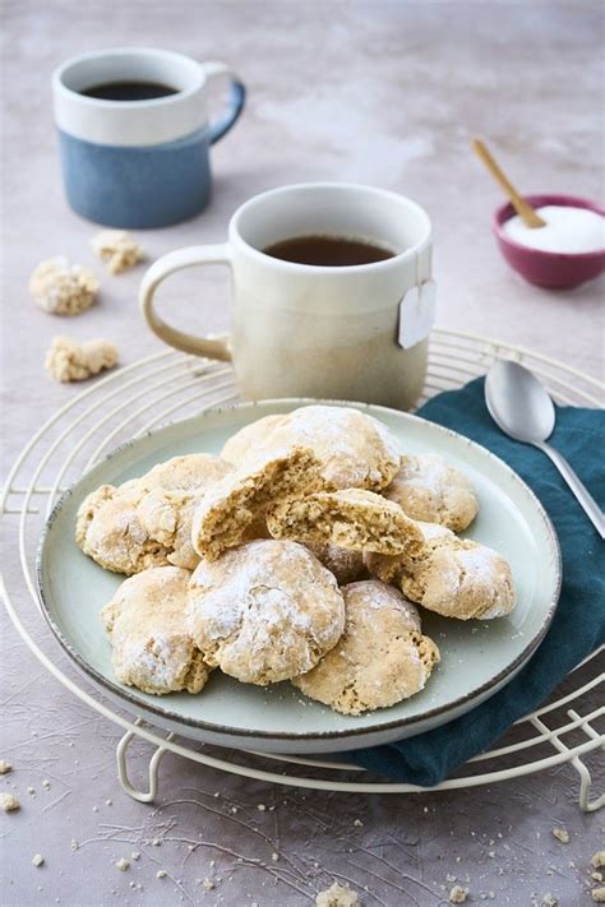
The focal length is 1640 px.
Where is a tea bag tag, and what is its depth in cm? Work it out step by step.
Pixel: (416, 314)
Edges: (405, 348), (429, 280)
Apparent size = sqrt((429 - 405)^2 + (348 - 280)^2) = 72 px
Actual size ≈ 3.1 cm
Distance from the camera = focal length * actual size / apparent size = 1640 * 3.1 / 72 = 70.6 cm
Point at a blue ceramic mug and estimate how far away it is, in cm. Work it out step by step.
Pixel: (139, 134)
Edges: (121, 226), (152, 50)
Apparent size = sqrt((152 - 121)^2 + (226 - 50)^2) = 179 px
Actual size ≈ 10.1 cm
Distance from the camera = focal length * actual size / apparent size = 1640 * 10.1 / 179 = 92.5 cm
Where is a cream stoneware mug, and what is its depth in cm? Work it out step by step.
Pixel: (317, 300)
Edges: (141, 290), (434, 302)
Apparent size = sqrt((434 - 141)^2 + (302 - 290)^2) = 293 px
Actual size ≈ 12.6 cm
Distance from the camera = focal length * actual size / apparent size = 1640 * 12.6 / 293 = 70.5 cm
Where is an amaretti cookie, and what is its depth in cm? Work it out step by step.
Pixel: (329, 443)
Edges: (239, 431), (398, 456)
Apparent size = sqrt((398 - 239)^2 + (456 - 431)^2) = 161 px
Actual size ≈ 6.1 cm
Distance from the camera = focal length * actual size / apparent size = 1640 * 6.1 / 161 = 62.1 cm
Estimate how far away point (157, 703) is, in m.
0.560
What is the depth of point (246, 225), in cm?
71.2
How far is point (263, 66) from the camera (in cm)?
123.0
